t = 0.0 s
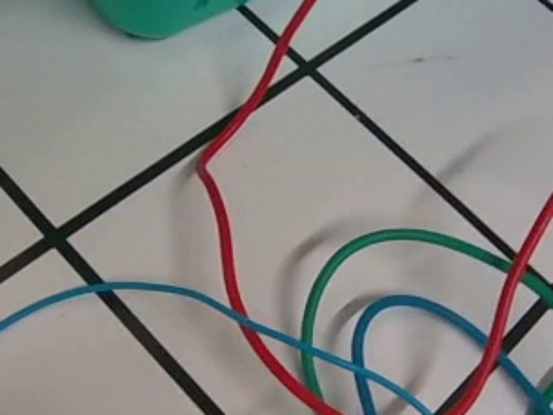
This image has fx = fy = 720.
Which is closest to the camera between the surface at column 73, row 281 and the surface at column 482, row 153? surface at column 73, row 281
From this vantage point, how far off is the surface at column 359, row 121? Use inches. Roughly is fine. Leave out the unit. 9
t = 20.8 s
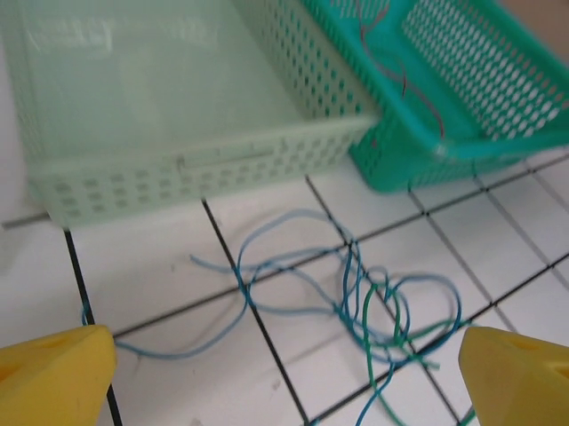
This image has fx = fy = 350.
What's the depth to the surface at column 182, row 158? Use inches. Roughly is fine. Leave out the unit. 8
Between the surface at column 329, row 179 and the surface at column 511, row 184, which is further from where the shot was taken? surface at column 511, row 184
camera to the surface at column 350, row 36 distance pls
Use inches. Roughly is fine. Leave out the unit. 11
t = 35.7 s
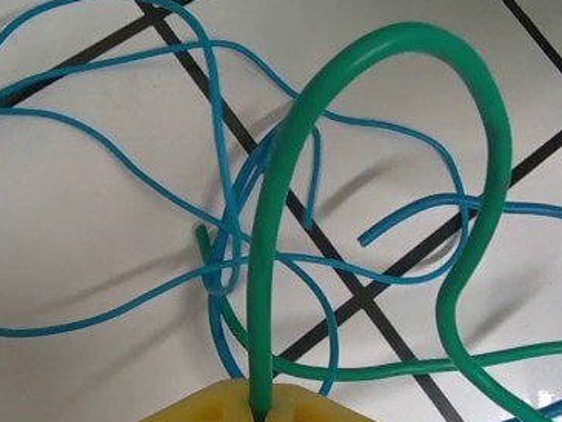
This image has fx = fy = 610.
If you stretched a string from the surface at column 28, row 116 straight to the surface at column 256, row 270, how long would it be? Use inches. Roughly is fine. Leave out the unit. 5
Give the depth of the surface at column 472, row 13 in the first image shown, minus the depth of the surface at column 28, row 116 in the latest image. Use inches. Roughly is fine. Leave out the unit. 4
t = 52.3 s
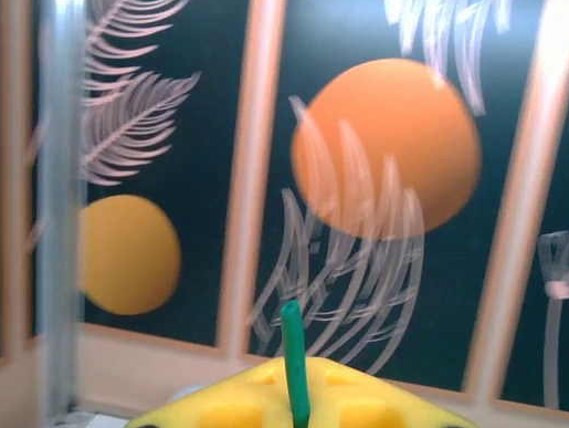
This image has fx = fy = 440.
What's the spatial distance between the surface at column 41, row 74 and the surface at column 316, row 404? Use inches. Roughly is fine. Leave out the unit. 24
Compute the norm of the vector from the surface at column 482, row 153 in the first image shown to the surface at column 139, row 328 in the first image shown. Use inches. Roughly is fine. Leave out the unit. 5
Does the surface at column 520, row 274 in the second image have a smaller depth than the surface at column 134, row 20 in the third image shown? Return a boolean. False
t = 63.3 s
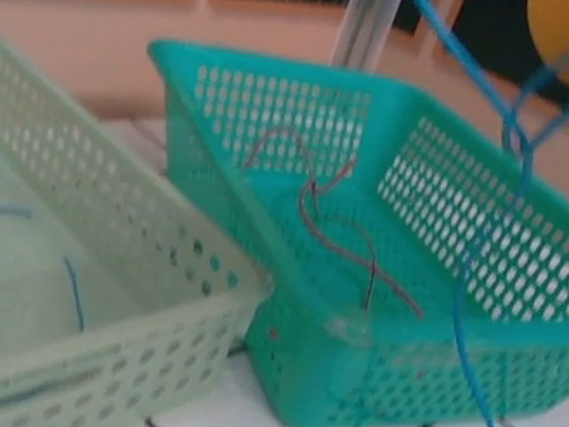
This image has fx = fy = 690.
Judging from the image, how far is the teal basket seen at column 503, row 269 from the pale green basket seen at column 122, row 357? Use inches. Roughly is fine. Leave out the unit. 13
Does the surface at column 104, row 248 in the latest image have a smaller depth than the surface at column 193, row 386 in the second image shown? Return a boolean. False
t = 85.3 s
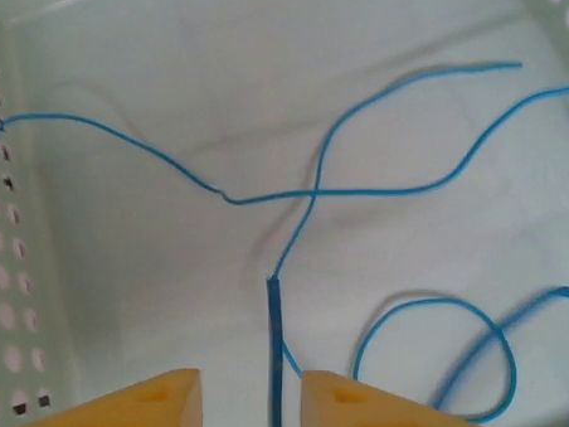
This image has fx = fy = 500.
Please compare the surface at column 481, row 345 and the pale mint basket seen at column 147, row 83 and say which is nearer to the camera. surface at column 481, row 345
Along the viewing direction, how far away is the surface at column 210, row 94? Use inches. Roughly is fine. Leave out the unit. 9
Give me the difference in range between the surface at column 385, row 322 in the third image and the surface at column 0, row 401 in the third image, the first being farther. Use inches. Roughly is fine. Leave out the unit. 1
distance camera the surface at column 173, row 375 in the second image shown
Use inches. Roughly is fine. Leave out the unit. 8
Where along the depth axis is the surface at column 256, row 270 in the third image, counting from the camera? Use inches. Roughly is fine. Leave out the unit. 3
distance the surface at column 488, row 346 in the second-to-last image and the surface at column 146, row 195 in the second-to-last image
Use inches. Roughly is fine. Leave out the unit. 8
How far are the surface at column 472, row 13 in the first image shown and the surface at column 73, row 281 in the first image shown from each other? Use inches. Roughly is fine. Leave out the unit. 7
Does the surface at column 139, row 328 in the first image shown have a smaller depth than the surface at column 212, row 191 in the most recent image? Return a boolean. True
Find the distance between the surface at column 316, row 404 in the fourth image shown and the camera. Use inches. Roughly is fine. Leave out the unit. 3
